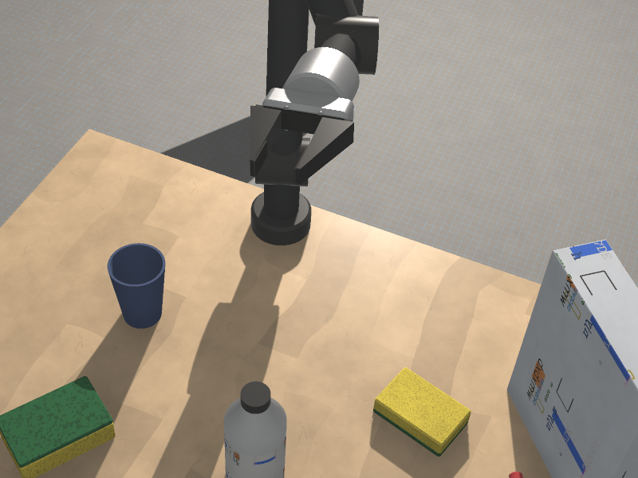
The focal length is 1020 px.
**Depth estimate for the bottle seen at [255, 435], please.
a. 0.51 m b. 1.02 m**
b.

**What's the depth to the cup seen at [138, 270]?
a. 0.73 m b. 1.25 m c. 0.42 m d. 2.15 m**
b.

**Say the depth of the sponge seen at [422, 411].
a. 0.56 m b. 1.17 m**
b.

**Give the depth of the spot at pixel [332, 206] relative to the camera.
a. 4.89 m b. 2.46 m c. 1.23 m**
b.

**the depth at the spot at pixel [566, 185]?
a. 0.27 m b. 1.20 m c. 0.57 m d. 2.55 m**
d.

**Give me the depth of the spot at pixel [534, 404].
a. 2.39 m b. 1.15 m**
b.

